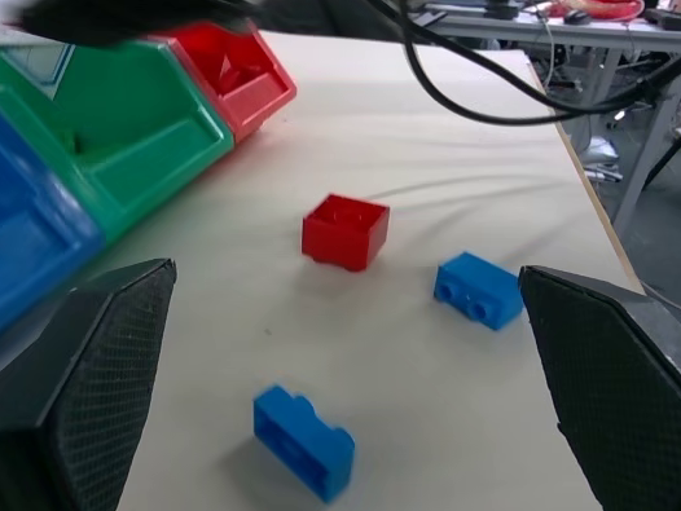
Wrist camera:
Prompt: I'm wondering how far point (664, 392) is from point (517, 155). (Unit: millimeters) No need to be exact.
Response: roughly 330 millimetres

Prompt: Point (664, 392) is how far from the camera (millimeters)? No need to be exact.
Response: roughly 65 millimetres

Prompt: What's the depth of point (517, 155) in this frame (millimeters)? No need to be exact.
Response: roughly 371 millimetres

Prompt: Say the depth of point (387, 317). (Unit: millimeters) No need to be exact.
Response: roughly 211 millimetres

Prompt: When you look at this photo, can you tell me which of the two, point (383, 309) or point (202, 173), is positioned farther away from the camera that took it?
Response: point (202, 173)

